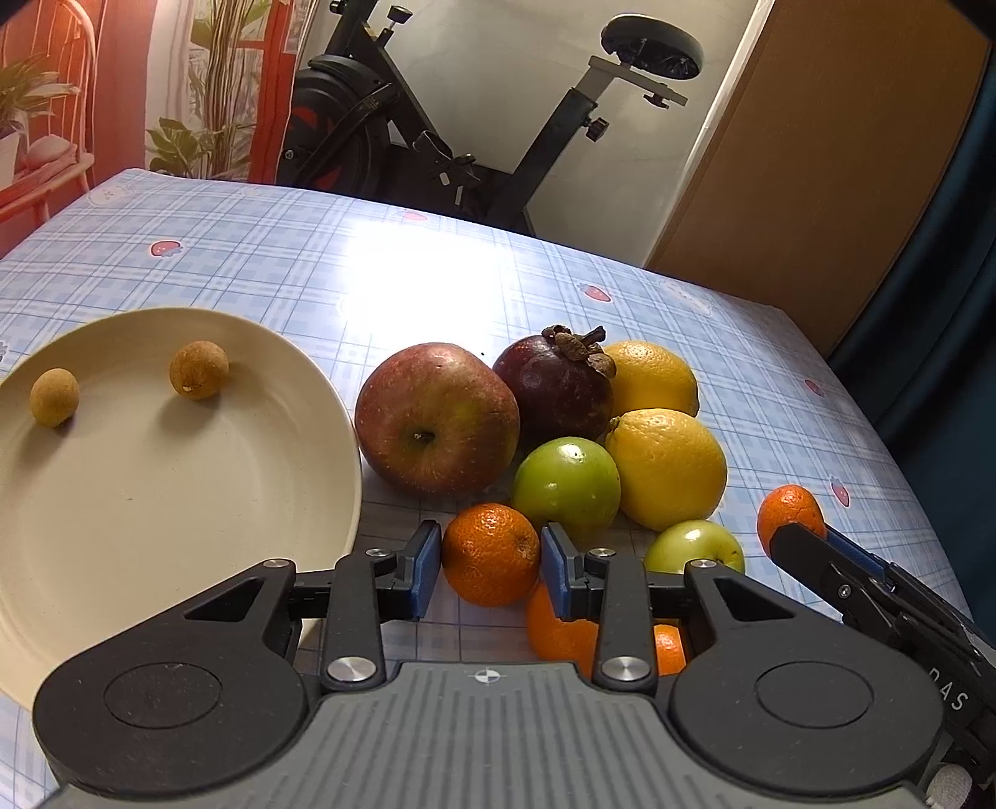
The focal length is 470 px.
Operator: Width of the red apple at (437, 419) please.
Robot: 63 mm.
Operator: Depth to the red apple at (437, 419), please.
Robot: 165 mm.
